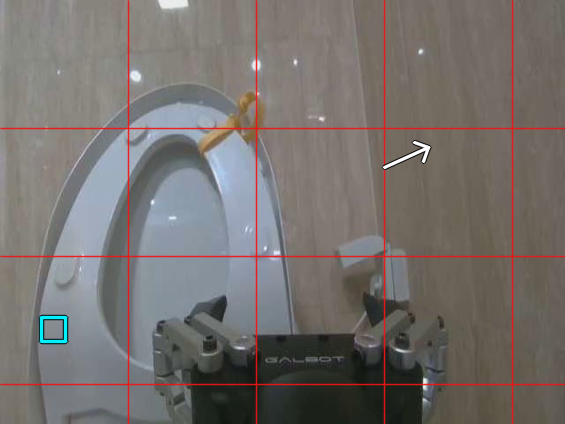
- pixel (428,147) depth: 58.3 centimetres
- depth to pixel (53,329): 40.7 centimetres
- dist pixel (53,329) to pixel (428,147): 68.9 centimetres
